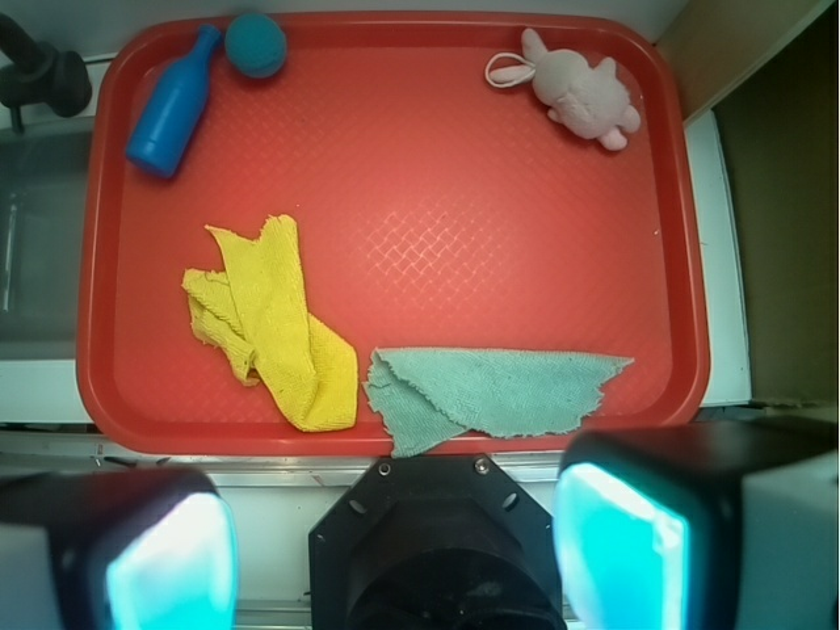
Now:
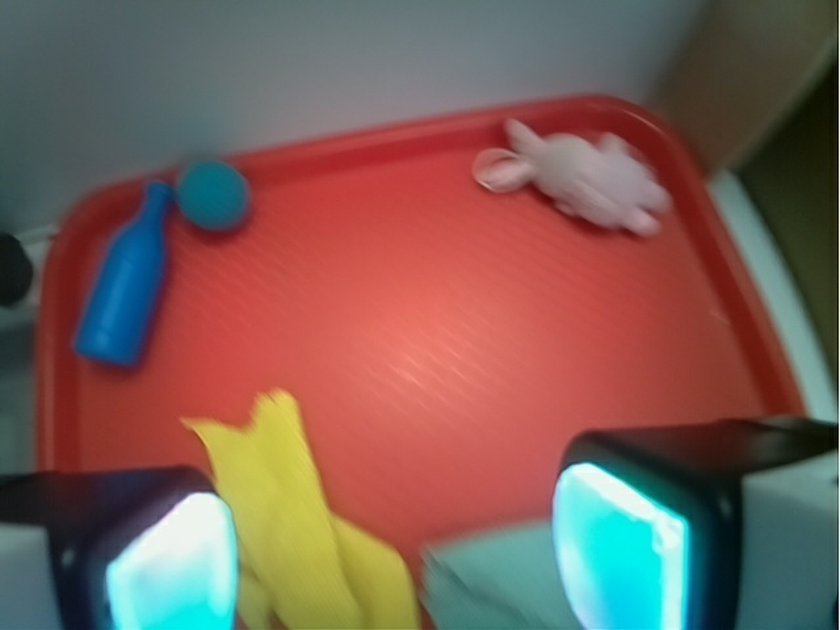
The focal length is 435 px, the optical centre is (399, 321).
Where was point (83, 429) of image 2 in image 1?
[123, 221]
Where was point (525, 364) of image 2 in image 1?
[486, 236]
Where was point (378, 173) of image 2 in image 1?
[401, 53]
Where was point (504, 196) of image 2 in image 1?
[506, 95]
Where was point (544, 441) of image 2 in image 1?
[485, 297]
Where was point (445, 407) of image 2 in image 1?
[414, 256]
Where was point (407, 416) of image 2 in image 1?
[382, 257]
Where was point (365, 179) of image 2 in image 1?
[388, 55]
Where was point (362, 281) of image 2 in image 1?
[369, 142]
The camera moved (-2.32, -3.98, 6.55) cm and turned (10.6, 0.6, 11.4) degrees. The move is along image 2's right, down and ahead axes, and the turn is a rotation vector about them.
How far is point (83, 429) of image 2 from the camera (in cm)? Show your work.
In image 1: (123, 221)
Lens distortion: too large to triangulate
Depth by eye ≈ 25.2 cm
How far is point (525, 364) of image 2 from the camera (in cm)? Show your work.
In image 1: (486, 236)
Lens distortion: small
Without the rotation = (486, 236) rotated by (-10.6, -0.6, -11.4) degrees = (469, 302)
Disparity in y = 302 - 364 = -62 px
Pixels from centre = 302 - 321 = -19 px
Depth = (focal length * move down - pixels from centre * move ahead) / disparity = (435 * (-3.98) - (-19) * 6.55) / (-62) = (-1731.3 - (-124.45)) / (-62) = -1606.85 / (-62) = 25.9 cm
